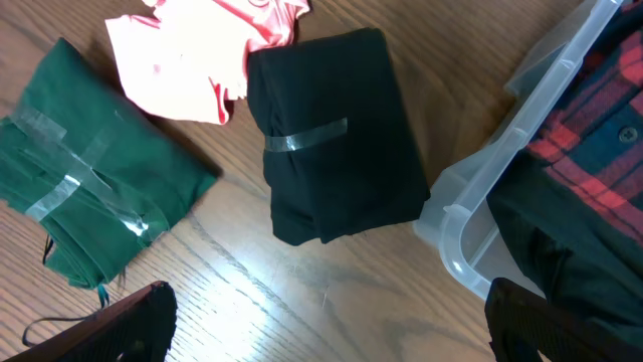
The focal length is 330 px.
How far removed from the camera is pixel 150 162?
0.889 ft

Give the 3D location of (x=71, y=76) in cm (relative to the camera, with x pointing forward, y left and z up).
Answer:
(26.8, 20.9, 8.7)

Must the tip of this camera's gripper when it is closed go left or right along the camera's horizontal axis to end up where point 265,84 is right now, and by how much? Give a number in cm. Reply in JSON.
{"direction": "left", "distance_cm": 4.7}

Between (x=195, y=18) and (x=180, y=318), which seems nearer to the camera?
(x=195, y=18)

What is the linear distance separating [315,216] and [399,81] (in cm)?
16.1

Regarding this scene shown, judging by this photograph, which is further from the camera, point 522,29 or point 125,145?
point 522,29

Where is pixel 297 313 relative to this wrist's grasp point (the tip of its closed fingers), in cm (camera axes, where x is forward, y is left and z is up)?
(21.0, 2.3, -9.0)

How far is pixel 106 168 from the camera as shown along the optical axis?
266mm

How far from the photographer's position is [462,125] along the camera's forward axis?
321 millimetres

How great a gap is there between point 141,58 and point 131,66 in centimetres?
1.1

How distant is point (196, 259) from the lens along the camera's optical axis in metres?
0.30

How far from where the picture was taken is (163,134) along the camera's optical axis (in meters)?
0.29

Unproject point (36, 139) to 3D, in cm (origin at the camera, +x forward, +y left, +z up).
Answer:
(25.7, 22.8, 3.4)

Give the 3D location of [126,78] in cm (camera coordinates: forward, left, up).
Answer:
(28.1, 17.2, 8.9)

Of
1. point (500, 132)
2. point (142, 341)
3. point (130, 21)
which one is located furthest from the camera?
point (500, 132)

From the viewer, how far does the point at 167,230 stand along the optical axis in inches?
11.98

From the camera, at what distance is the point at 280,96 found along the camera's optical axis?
10.35 inches

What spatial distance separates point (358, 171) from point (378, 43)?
11.6 cm

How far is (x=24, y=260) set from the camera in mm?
298

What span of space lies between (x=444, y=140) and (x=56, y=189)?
1.124 feet

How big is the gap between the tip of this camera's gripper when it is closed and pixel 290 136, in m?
0.19

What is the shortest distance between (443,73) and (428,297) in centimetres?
21.9

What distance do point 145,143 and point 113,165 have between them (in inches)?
1.20

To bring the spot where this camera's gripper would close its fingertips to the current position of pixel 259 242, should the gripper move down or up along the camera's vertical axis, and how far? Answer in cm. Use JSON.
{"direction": "down", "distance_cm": 2.4}

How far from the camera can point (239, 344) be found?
30.2 cm

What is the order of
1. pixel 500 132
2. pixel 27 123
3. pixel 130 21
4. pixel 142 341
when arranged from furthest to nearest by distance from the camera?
pixel 500 132 > pixel 130 21 > pixel 27 123 > pixel 142 341
